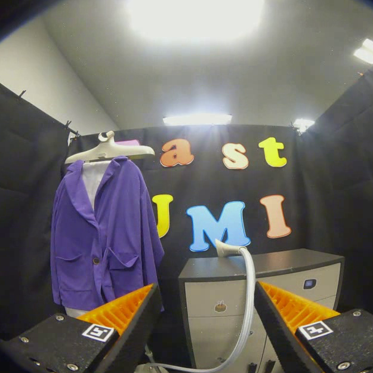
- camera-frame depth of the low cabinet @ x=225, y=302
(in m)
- About 0.447 m.
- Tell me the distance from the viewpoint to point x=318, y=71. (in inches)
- About 70.2 in.
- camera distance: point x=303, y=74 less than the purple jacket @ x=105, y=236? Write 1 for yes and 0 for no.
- 0
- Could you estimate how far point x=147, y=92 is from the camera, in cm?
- About 266.9 cm.
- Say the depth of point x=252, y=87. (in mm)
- About 2464 mm.
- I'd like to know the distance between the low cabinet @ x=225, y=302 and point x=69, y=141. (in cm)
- About 169.9 cm.
